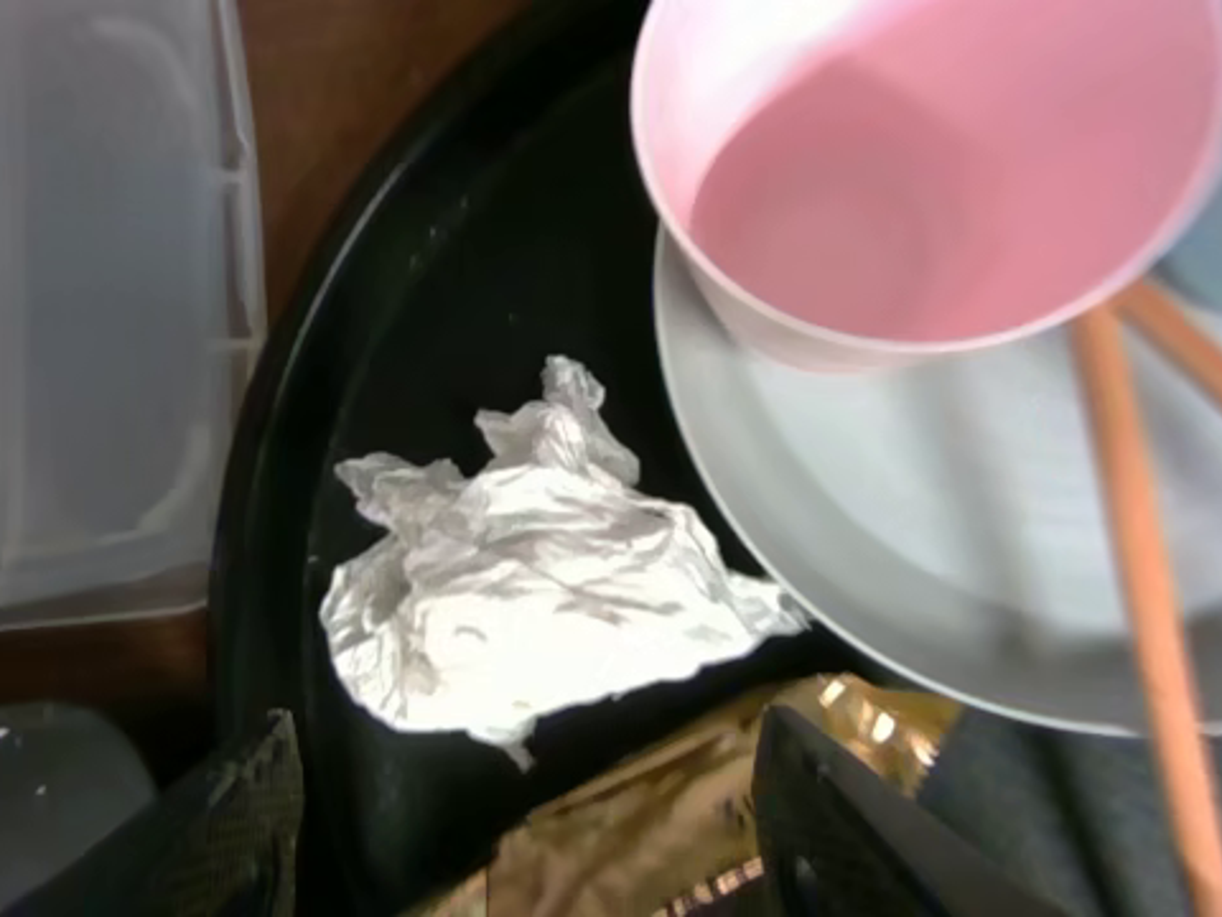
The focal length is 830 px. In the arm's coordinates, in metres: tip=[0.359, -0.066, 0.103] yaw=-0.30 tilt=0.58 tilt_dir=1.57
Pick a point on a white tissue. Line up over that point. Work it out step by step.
White tissue: pixel (540, 597)
Where the gripper would land: (593, 668)
Offset right in the image ~ -0.010 m
Offset up in the image ~ 0.014 m
Image right, in the arm's axes = (cos(yaw), sin(yaw)) = (cos(-0.30), sin(-0.30)) = (0.955, -0.296)
Image up, in the arm's axes = (-sin(yaw), cos(yaw)) = (0.296, 0.955)
Move = offset right * image right + offset up * image up = -0.010 * (0.955, -0.296) + 0.014 * (0.296, 0.955) = (-0.005, 0.016) m
Target = tip + move = (0.359, -0.066) + (-0.005, 0.016) = (0.354, -0.050) m
Distance to move = sqrt((-0.005)**2 + 0.016**2) = 0.017 m
Already lined up (within 0.02 m)? 0.017 < 0.02, so yes
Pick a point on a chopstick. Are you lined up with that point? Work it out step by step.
Chopstick: pixel (1101, 355)
Where the gripper would land: (593, 668)
Offset right in the image ~ 0.095 m
Offset up in the image ~ 0.061 m
Image right, in the arm's axes = (cos(yaw), sin(yaw)) = (cos(-0.30), sin(-0.30)) = (0.955, -0.296)
Image up, in the arm's axes = (-sin(yaw), cos(yaw)) = (0.296, 0.955)
Move = offset right * image right + offset up * image up = 0.095 * (0.955, -0.296) + 0.061 * (0.296, 0.955) = (0.109, 0.030) m
Target = tip + move = (0.359, -0.066) + (0.109, 0.030) = (0.468, -0.036) m
Distance to move = sqrt(0.109**2 + 0.030**2) = 0.113 m
Lined up (within 0.02 m)? 0.113 >= 0.02, so no
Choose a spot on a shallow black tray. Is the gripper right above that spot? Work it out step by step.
Shallow black tray: pixel (484, 255)
Where the gripper would land: (593, 668)
Offset right in the image ~ -0.034 m
Offset up in the image ~ 0.098 m
Image right, in the arm's axes = (cos(yaw), sin(yaw)) = (cos(-0.30), sin(-0.30)) = (0.955, -0.296)
Image up, in the arm's axes = (-sin(yaw), cos(yaw)) = (0.296, 0.955)
Move = offset right * image right + offset up * image up = -0.034 * (0.955, -0.296) + 0.098 * (0.296, 0.955) = (-0.003, 0.104) m
Target = tip + move = (0.359, -0.066) + (-0.003, 0.104) = (0.356, 0.038) m
Distance to move = sqrt((-0.003)**2 + 0.104**2) = 0.104 m
Lined up (within 0.02 m)? 0.104 >= 0.02, so no
